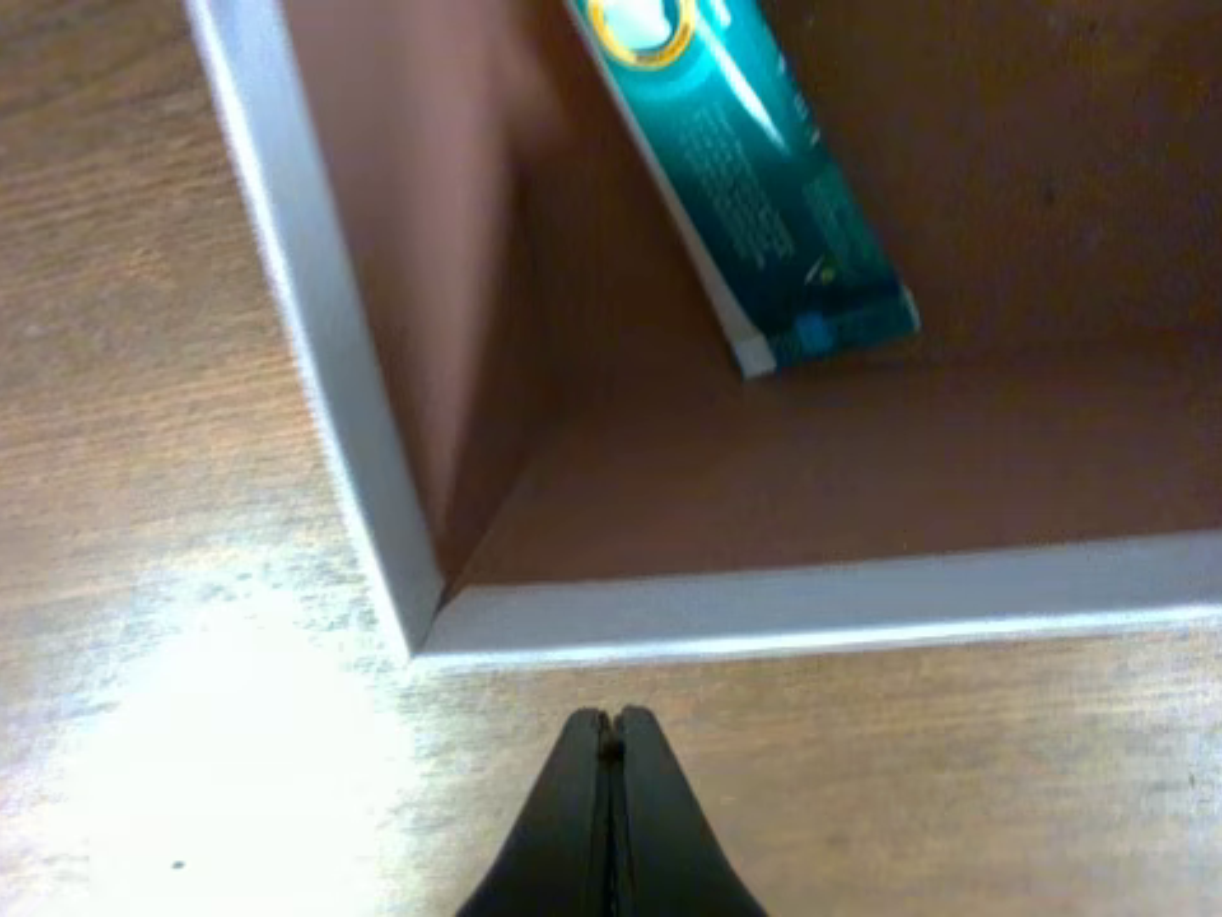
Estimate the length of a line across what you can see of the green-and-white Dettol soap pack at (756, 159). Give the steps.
Actual size: about 2.6 cm
Opposite edges: (668, 201), (817, 131)
Size in pixels = sqrt((817 - 668)^2 + (201 - 131)^2) = 165 px
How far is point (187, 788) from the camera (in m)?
0.223
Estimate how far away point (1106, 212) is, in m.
0.144
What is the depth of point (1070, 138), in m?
0.141
